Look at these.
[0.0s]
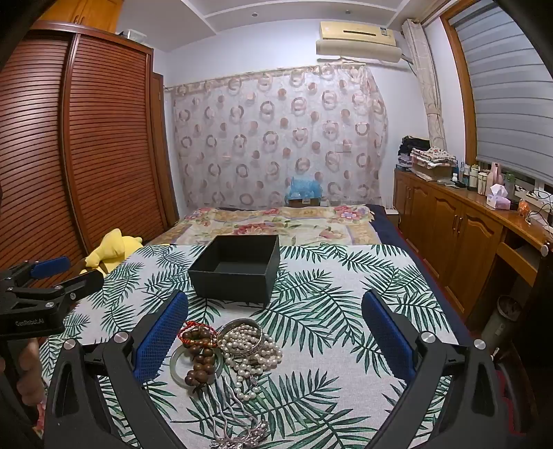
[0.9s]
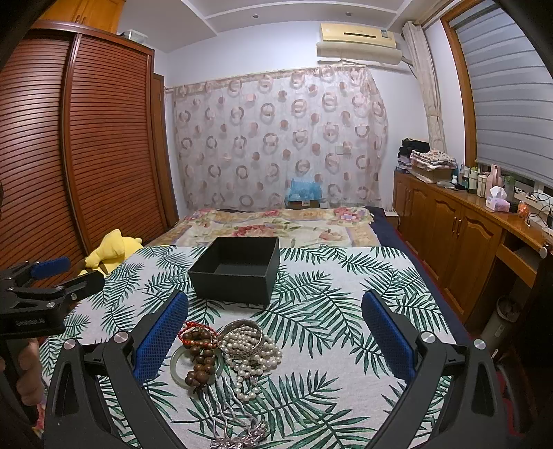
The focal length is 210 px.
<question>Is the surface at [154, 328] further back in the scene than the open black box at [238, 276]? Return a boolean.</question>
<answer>False</answer>
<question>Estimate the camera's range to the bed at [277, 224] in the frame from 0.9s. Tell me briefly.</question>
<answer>Somewhere near 1.39 m.</answer>
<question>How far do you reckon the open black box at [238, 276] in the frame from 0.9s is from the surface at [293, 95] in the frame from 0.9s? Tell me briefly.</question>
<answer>About 2.12 m apart.</answer>
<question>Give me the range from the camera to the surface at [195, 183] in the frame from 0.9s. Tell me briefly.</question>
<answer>Estimated at 2.31 m.</answer>
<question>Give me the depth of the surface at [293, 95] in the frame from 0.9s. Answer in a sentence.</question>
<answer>That's 1.82 m.</answer>
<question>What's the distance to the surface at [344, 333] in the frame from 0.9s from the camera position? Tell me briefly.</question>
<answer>Somewhere near 0.25 m.</answer>
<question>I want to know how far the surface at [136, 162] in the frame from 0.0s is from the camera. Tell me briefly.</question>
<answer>Around 1.10 m.</answer>
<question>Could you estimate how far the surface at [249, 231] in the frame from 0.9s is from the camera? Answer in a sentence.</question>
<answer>It's 1.33 m away.</answer>
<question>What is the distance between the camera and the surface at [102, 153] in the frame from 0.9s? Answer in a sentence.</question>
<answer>The camera is 0.80 m from the surface at [102, 153] in the frame from 0.9s.</answer>
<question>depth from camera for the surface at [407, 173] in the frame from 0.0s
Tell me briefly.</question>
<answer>Estimated at 1.71 m.</answer>
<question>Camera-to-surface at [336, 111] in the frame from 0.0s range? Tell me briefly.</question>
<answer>About 1.82 m.</answer>
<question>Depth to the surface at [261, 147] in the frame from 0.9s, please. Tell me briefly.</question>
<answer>Maybe 2.08 m.</answer>
